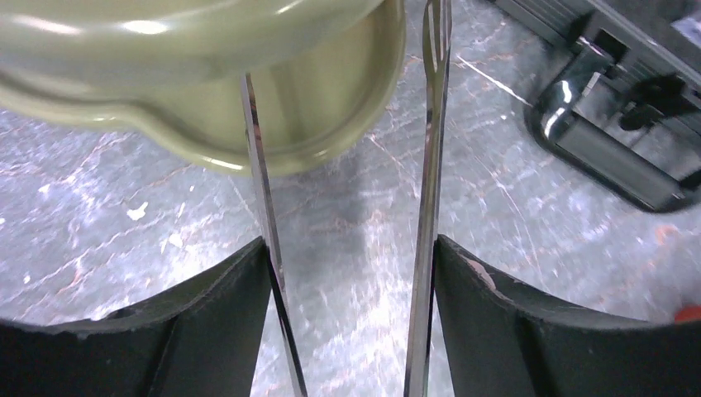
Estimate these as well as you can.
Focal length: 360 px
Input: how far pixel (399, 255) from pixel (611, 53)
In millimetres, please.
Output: 163 millimetres
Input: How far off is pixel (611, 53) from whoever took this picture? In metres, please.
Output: 0.194 metres
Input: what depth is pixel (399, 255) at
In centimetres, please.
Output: 22.2 centimetres
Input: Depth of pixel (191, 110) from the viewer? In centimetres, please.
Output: 19.2 centimetres
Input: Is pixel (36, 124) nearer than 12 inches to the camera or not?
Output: yes
